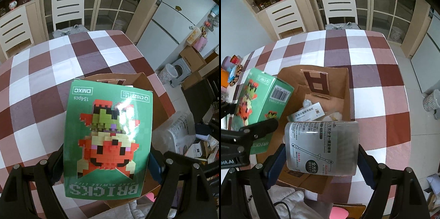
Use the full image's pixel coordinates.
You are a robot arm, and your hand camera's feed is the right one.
Input: What's farther from the viewpoint: the white packet at x=308, y=112 or the checked desk at x=364, y=55? Return JSON.
Output: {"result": "checked desk"}
Input: What's farther from the viewpoint: the spot at x=301, y=100 or the spot at x=320, y=157? Return JSON.
Output: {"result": "spot at x=301, y=100"}
Input: What's farther from the viewpoint: the spot at x=327, y=47 or the spot at x=256, y=58? Return JSON.
Output: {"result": "spot at x=256, y=58"}
Input: What's farther from the viewpoint: the spot at x=243, y=79 or the spot at x=304, y=194? Return JSON.
Output: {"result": "spot at x=243, y=79"}
Input: How much distance separates the camera from the spot at x=314, y=87, in cm? No need to be exact. Return JSON.
Output: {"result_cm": 26}
Input: Give an estimate of the distance between the checked desk at x=364, y=55 and the white packet at x=308, y=112. Report lengths in cm. No need to be exact. Return JSON.
Output: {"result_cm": 32}
